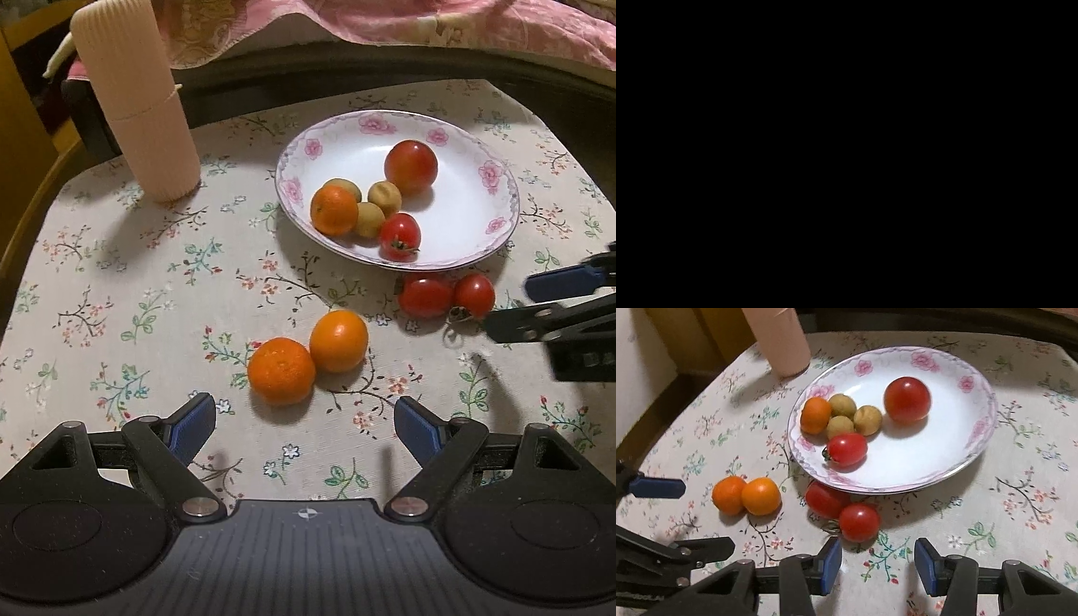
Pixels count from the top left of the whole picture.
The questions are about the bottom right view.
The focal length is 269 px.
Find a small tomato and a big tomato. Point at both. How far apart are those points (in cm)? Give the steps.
Small tomato: at (846, 449), depth ≈ 20.5 cm
Big tomato: at (906, 398), depth ≈ 21.1 cm
Difference in the image plane ≈ 6.4 cm
Depth difference = 21.1 - 20.5 = 0.6 cm
Total distance = sqrt(difference in the image plane^2 + depth difference^2) = sqrt(6.4^2 + 0.6^2) = 6.4 cm
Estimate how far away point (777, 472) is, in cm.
24.5
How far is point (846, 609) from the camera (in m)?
0.169
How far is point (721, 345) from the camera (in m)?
0.590
